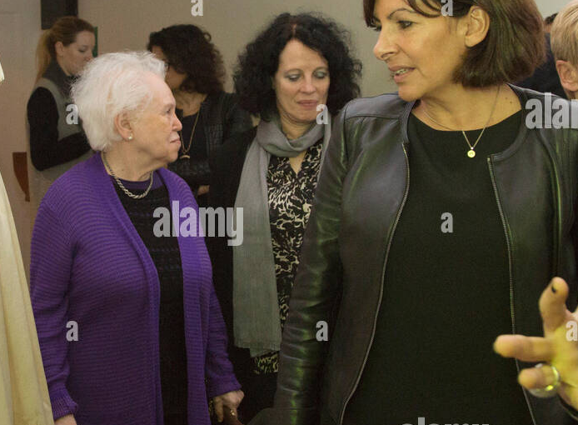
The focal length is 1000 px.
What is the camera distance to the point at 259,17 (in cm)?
618

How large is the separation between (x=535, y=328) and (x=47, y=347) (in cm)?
114

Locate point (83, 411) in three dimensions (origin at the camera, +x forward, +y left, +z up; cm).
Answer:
(228, 48, -46)

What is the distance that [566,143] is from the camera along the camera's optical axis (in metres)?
1.65

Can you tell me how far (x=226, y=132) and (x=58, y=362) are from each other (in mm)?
1697

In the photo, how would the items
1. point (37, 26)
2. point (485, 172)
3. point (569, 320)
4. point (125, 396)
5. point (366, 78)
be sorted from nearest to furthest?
point (569, 320), point (485, 172), point (125, 396), point (366, 78), point (37, 26)

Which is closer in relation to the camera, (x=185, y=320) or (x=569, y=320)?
(x=569, y=320)

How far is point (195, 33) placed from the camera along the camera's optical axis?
3.91 metres

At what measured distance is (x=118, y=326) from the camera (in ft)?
7.43

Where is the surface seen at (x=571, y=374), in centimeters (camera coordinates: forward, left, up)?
(106, -29, -17)

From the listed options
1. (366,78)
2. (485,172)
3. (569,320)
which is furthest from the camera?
(366,78)

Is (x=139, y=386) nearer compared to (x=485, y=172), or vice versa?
(x=485, y=172)

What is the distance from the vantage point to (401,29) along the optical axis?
5.61 ft

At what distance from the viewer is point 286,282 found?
8.52ft

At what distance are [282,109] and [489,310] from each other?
131 cm

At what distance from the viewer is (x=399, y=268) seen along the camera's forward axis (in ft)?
5.39

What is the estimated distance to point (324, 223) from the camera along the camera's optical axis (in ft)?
5.69

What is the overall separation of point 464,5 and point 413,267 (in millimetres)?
437

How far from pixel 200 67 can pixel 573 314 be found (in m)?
2.86

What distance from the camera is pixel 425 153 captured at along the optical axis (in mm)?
1698

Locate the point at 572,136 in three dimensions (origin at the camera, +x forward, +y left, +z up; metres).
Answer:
(1.66, -0.45, 0.12)

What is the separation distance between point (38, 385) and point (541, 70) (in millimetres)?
1673
